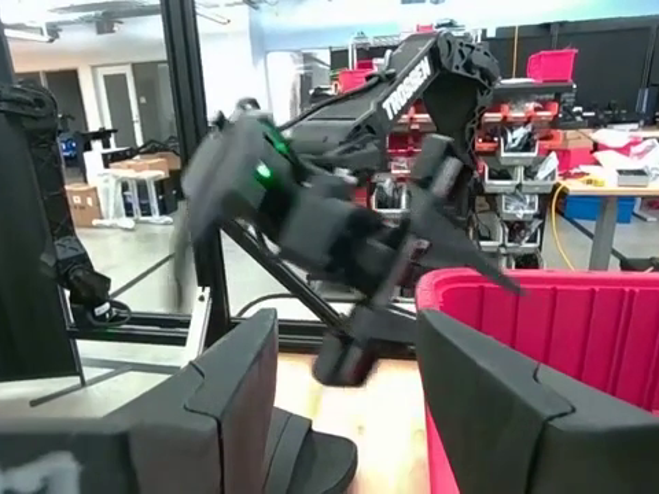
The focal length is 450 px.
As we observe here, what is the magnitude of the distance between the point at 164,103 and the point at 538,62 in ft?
13.44

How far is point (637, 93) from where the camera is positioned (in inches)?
152.66

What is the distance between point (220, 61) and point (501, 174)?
3.85 m

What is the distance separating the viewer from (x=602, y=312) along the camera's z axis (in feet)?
1.38

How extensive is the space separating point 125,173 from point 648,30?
15.678ft

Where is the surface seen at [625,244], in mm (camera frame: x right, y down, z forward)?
(2097, -14, 3269)

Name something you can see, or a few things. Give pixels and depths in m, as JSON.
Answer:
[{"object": "red bin", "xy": [575, 336], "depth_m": 0.430}]

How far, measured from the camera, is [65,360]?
6.210 ft

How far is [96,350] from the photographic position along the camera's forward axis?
7.297 feet

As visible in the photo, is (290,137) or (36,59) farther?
(36,59)

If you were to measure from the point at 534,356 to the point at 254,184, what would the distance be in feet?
1.07

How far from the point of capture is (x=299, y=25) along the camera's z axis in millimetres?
4574

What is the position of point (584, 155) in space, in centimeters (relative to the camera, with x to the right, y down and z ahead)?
(127.5, -45.9, 230.2)

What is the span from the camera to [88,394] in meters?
1.87

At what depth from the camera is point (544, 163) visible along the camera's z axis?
1.99 m

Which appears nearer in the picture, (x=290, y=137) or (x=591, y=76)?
(x=290, y=137)

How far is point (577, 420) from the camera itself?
2.27 inches

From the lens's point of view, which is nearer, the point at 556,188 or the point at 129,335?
the point at 129,335
